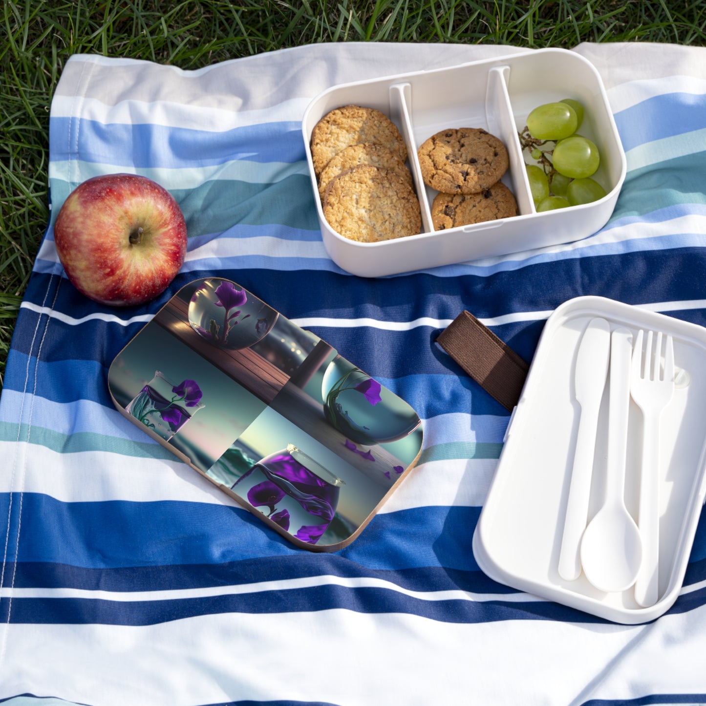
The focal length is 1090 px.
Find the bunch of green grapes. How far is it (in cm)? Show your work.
Pixel: (561, 157)
Edges: (550, 104), (569, 205)
Apparent size = sqrt((569 - 550)^2 + (205 - 104)^2) = 103 px
Actual size ≈ 6.1 cm
Depth = focal length * actual size / apparent size = 1090 * 6.1 / 103 = 64.6 cm
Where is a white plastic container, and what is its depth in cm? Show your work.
Pixel: (499, 117)
Edges: (318, 207), (609, 111)
Apparent size = sqrt((609 - 318)^2 + (207 - 111)^2) = 306 px
Actual size ≈ 18.3 cm
Depth = focal length * actual size / apparent size = 1090 * 18.3 / 306 = 65.2 cm
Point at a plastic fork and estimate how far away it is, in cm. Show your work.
Pixel: (651, 407)
Edges: (647, 606), (651, 332)
Apparent size = sqrt((651 - 647)^2 + (606 - 332)^2) = 274 px
Actual size ≈ 15.2 cm
Depth = focal length * actual size / apparent size = 1090 * 15.2 / 274 = 60.5 cm
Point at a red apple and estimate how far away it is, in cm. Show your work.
Pixel: (120, 239)
Edges: (83, 182), (157, 295)
Apparent size = sqrt((157 - 83)^2 + (295 - 182)^2) = 135 px
Actual size ≈ 7.9 cm
Depth = focal length * actual size / apparent size = 1090 * 7.9 / 135 = 63.8 cm
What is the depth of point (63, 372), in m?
0.653
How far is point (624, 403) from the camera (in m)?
0.610
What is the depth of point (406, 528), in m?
0.619
